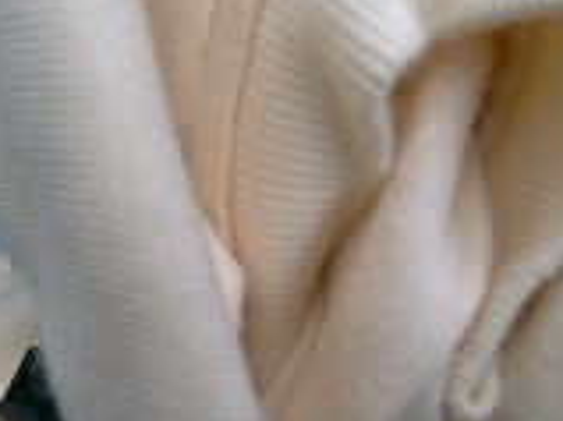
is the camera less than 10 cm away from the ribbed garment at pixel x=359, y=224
yep
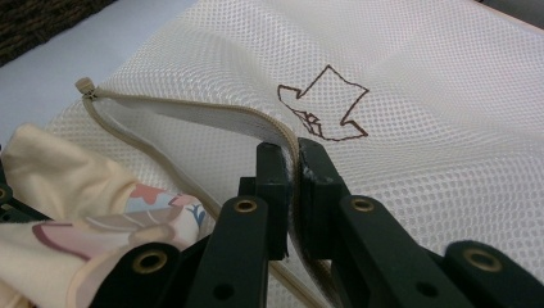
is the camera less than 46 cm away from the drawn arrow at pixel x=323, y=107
yep
